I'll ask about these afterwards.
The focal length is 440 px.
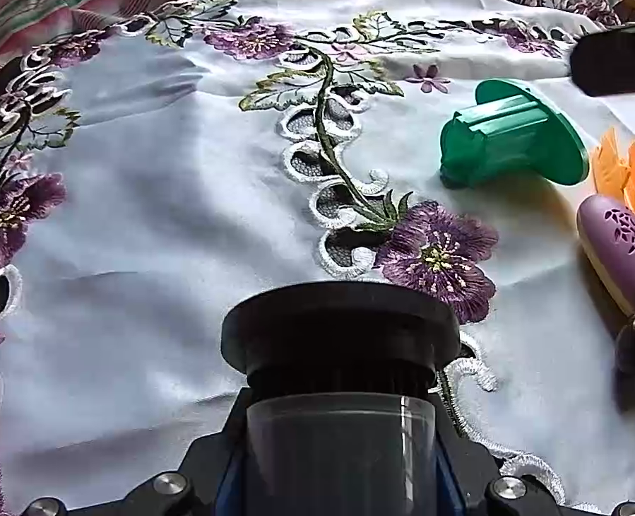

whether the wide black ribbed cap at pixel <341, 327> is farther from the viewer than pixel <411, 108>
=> no
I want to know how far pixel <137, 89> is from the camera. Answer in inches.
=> 9
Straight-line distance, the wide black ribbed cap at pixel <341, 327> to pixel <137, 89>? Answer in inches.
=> 8
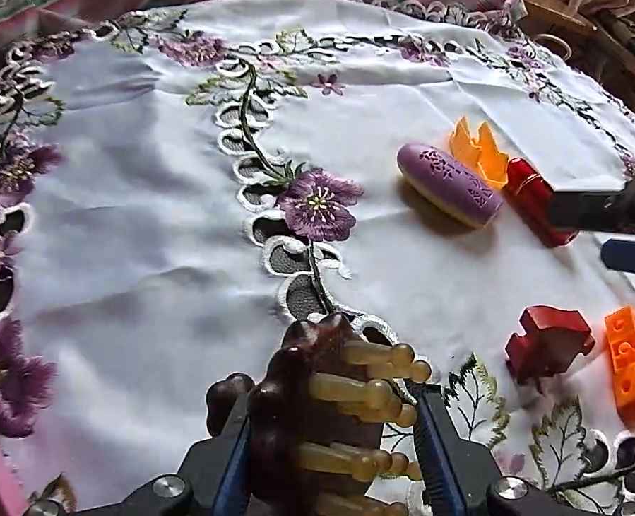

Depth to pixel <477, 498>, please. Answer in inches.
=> 3
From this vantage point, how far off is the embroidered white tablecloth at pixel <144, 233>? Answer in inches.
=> 8
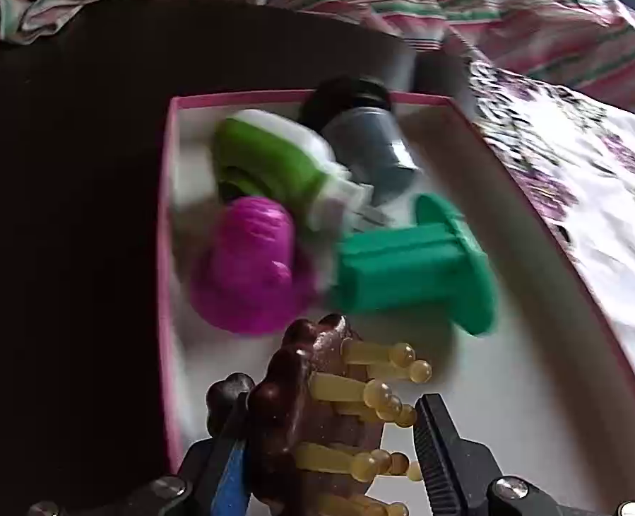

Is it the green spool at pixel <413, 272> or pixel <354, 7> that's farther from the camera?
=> pixel <354, 7>
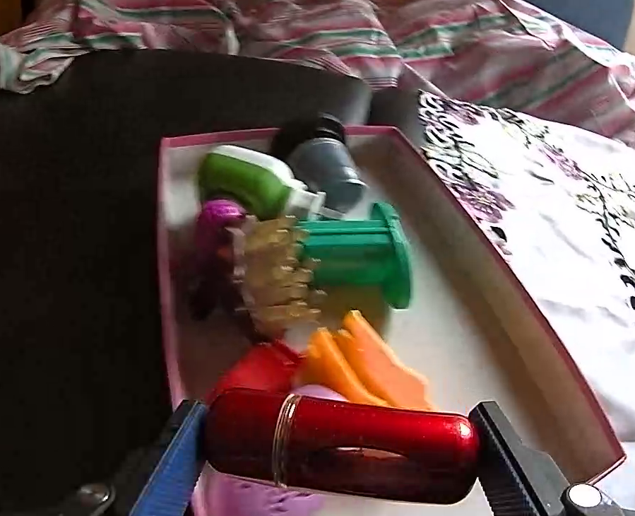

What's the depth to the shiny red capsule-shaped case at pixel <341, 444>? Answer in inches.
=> 4
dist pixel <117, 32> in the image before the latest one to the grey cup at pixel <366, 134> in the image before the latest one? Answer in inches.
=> 14
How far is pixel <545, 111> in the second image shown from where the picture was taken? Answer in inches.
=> 17
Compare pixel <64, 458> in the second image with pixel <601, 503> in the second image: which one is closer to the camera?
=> pixel <64, 458> in the second image
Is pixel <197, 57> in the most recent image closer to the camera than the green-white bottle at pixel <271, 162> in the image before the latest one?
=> no
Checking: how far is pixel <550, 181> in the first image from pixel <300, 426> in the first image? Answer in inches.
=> 7
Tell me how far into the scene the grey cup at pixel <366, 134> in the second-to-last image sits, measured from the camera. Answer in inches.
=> 8
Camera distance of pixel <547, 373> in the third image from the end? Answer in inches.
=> 8
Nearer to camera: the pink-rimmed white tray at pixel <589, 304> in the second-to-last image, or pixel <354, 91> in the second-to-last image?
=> pink-rimmed white tray at pixel <589, 304> in the second-to-last image
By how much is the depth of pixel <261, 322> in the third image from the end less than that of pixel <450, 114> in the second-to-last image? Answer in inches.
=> 4
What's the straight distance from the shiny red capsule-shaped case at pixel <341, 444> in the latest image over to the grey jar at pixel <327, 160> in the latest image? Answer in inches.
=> 8
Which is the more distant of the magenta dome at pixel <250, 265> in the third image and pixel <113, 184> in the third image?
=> pixel <113, 184> in the third image
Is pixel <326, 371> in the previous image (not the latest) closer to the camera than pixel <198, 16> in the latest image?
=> yes
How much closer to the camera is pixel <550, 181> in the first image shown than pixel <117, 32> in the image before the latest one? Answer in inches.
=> 7
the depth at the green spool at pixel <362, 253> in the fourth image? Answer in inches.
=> 9
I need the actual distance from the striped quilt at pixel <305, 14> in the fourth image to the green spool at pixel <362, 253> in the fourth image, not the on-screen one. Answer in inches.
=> 24
